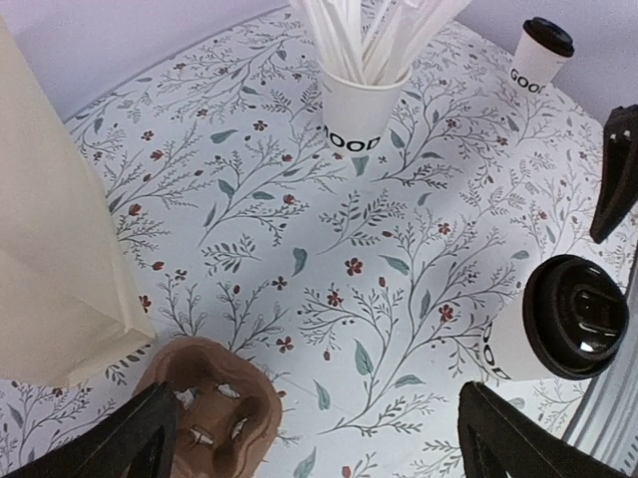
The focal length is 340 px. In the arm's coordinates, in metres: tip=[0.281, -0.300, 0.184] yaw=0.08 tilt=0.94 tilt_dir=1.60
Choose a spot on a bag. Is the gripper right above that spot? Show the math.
Bag: pixel (72, 314)
Spot straight below the gripper: (304, 403)
Gap right in the image ≈ -0.142 m
Gap up in the image ≈ 0.038 m
Image right, in the arm's axes = (cos(yaw), sin(yaw)) = (cos(0.08), sin(0.08)) = (0.997, 0.080)
Image up, in the arm's axes = (-sin(yaw), cos(yaw)) = (-0.080, 0.997)
Move = gap right × image right + gap up × image up = -0.142 × (0.997, 0.080) + 0.038 × (-0.080, 0.997) = (-0.145, 0.027) m
New position = tip + move = (0.281, -0.300) + (-0.145, 0.027) = (0.136, -0.273) m
Length of the move = √((-0.145)² + 0.027²) = 0.147 m
Lined up (within 0.02 m)? 0.147 ≥ 0.02, so no
